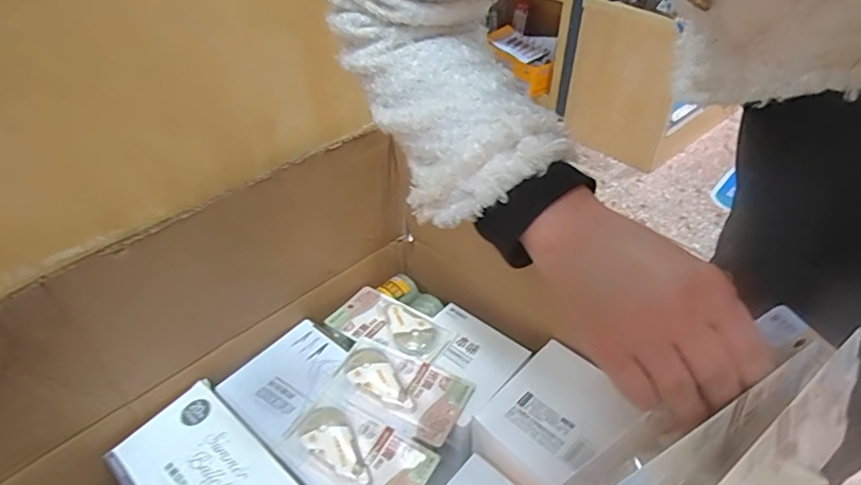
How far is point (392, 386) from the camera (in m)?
0.617
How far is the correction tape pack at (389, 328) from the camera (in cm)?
70.8
